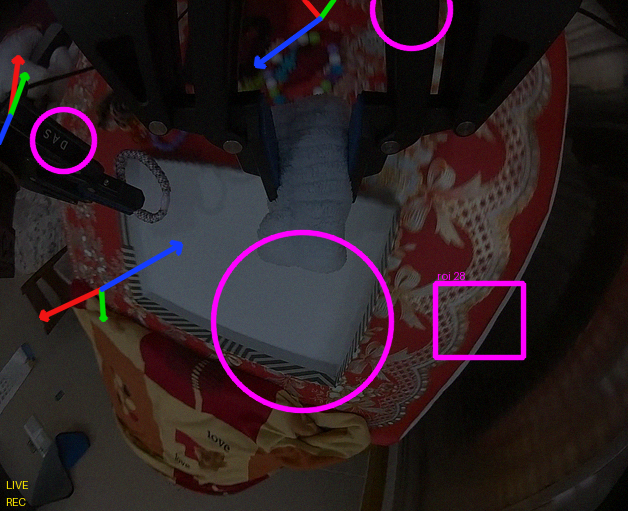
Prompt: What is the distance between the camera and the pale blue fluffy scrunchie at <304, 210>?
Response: 102mm.

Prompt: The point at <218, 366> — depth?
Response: 366mm.

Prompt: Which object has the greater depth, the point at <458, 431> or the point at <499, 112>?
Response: The point at <458, 431>.

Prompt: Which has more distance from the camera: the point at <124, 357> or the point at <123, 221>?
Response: The point at <124, 357>.

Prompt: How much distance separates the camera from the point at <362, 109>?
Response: 67mm.

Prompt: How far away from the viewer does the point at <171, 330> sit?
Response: 386mm.

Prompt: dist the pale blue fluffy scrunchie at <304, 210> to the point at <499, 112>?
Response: 204mm.

